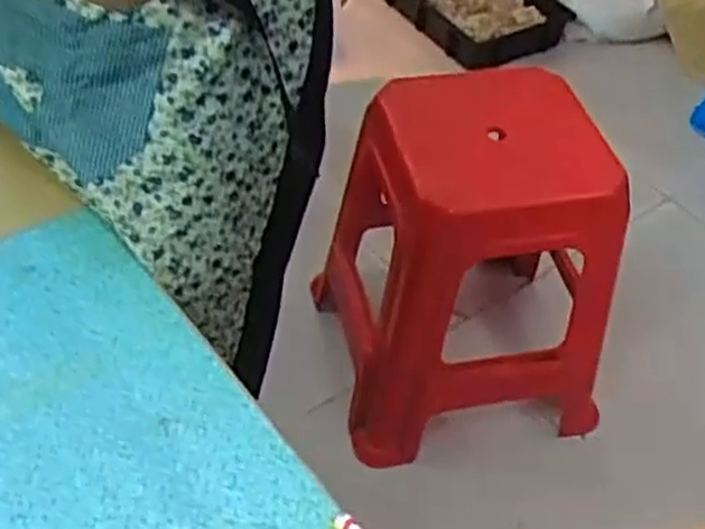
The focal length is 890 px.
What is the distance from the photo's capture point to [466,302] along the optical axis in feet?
4.92

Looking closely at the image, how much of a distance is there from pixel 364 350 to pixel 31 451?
0.84 metres

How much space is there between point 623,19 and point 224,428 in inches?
64.67

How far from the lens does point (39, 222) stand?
62.3cm

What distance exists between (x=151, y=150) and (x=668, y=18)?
1588mm

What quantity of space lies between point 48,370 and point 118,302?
0.07 m

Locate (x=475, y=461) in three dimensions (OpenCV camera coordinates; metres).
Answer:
(0.218, 0.347, 1.571)

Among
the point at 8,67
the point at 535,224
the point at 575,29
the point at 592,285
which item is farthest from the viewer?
the point at 575,29

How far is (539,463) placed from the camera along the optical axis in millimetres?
1625

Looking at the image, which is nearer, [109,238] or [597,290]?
[109,238]

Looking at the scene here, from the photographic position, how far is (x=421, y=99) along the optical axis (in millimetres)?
1135

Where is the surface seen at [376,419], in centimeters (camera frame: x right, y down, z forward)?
(3.4, 22.6, 129.4)

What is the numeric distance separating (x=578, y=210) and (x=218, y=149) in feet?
2.07

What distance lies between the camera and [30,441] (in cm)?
50.2

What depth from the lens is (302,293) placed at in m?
1.65

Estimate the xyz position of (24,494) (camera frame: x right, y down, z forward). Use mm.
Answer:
(-179, 126, 480)

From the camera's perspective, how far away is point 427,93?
3.751 ft

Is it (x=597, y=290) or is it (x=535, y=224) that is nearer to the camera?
(x=535, y=224)

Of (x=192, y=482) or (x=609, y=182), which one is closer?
(x=192, y=482)

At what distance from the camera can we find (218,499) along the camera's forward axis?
1.608 feet

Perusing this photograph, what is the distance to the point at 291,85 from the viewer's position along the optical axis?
59.1cm

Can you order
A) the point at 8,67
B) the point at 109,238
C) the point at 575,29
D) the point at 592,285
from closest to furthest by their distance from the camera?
the point at 8,67 → the point at 109,238 → the point at 592,285 → the point at 575,29

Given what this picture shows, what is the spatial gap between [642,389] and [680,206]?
1.091ft
